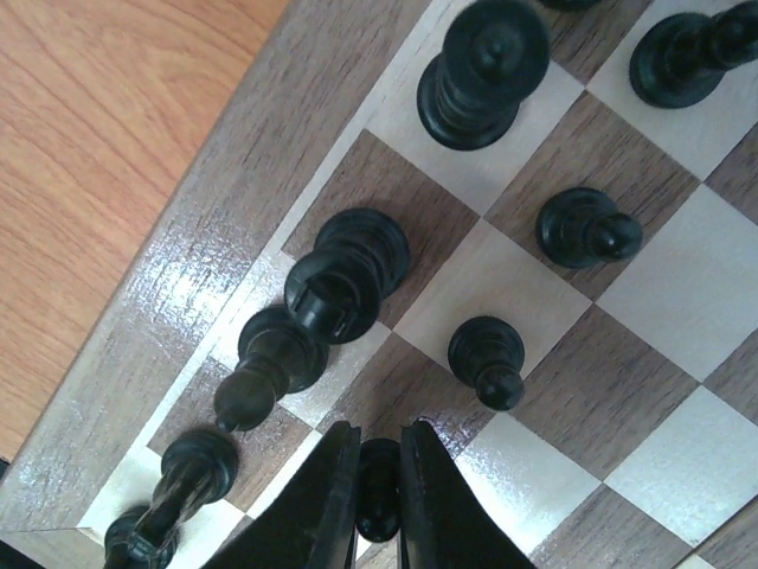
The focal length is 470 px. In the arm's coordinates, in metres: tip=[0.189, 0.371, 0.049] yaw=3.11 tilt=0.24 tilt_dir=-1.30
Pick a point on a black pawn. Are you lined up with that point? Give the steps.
Black pawn: at (486, 350)
Spot straight below the gripper: (384, 448)
Gap right in the image ~ 0.019 m
Gap up in the image ~ 0.022 m
Image right, in the arm's axes = (cos(yaw), sin(yaw)) = (cos(3.11), sin(3.11)) = (-1.000, 0.032)
Image up, in the arm's axes = (-sin(yaw), cos(yaw)) = (-0.032, -1.000)
Move = gap right * image right + gap up * image up = 0.019 * (-1.000, 0.032) + 0.022 * (-0.032, -1.000) = (-0.020, -0.021) m
Target = tip + move = (0.189, 0.371) + (-0.020, -0.021) = (0.169, 0.350) m
Length of the move = sqrt((-0.020)**2 + (-0.021)**2) = 0.029 m
Lined up (within 0.02 m)? 0.029 >= 0.02, so no
